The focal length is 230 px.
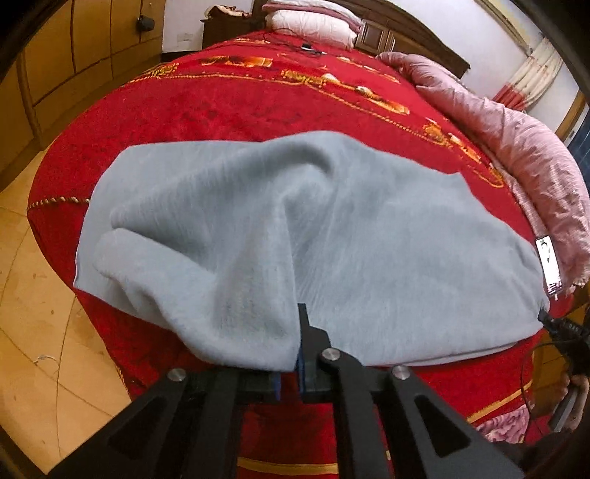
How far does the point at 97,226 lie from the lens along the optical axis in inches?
4.79

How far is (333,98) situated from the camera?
28.8 centimetres

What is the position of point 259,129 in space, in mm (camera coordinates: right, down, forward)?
(-25, -116, 192)

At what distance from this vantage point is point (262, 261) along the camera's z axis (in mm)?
88

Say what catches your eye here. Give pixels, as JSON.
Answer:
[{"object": "pink quilt", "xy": [516, 147]}]

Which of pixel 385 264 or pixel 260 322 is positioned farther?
pixel 385 264

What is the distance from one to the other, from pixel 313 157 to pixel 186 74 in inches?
13.07

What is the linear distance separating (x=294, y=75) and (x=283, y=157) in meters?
0.33

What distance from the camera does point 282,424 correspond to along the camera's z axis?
3.61 inches

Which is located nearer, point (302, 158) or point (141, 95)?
point (302, 158)

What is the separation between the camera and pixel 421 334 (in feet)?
0.42

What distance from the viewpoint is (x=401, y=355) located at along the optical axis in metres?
0.12

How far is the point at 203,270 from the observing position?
11.9 cm

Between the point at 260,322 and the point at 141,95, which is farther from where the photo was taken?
the point at 141,95

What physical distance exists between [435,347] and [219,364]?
14.5cm

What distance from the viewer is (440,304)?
14.5 cm

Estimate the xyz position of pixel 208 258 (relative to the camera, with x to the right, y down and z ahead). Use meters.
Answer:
(-0.044, 0.004, 0.124)

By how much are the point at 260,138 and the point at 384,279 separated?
15.6cm
